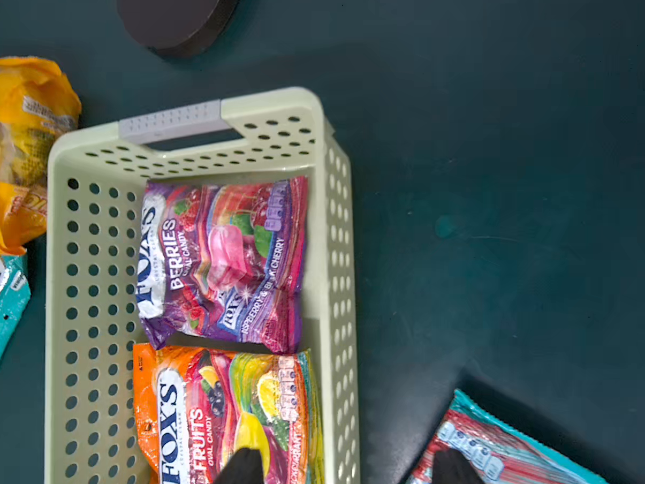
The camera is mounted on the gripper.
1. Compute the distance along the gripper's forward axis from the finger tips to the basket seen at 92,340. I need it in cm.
Roughly 15.7 cm.
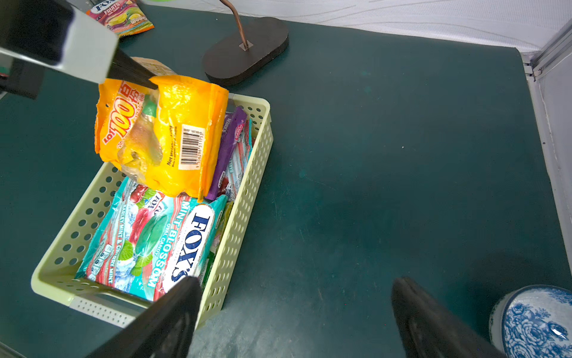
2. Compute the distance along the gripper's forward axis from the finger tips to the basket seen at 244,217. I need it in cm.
Roughly 17.7 cm.
